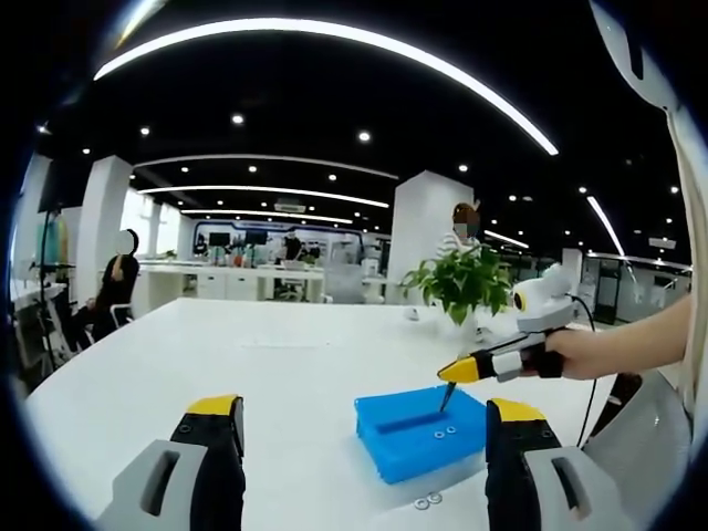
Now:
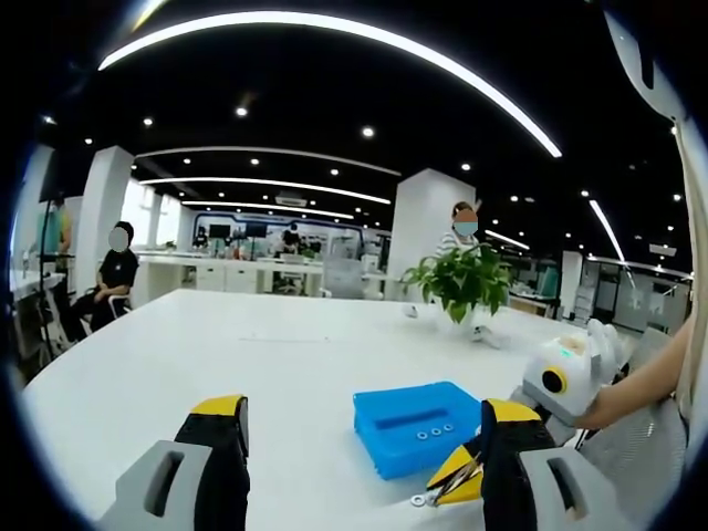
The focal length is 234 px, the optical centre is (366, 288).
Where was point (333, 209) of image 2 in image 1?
[332, 214]
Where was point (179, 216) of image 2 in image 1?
[179, 225]
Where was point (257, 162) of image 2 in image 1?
[255, 169]
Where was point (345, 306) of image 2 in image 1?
[346, 311]
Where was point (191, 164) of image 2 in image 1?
[189, 172]
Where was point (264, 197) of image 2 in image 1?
[263, 204]
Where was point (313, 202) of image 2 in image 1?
[312, 208]
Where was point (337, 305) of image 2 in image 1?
[339, 310]
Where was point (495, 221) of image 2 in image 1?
[493, 221]
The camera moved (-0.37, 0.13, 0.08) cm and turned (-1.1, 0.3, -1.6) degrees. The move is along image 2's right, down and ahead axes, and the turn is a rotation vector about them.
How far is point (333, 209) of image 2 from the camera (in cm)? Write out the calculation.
In image 1: (332, 214)
Lens distortion: small
Without the rotation = (332, 214) rotated by (1.1, -0.3, 1.6) degrees = (333, 208)
Parallax in y = 208 - 209 = -1 px, too small to triangulate
Depth by eye ≈ 502.3 cm
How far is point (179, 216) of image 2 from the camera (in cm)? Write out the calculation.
In image 1: (179, 225)
Lens distortion: too large to triangulate
Depth by eye ≈ 463.8 cm
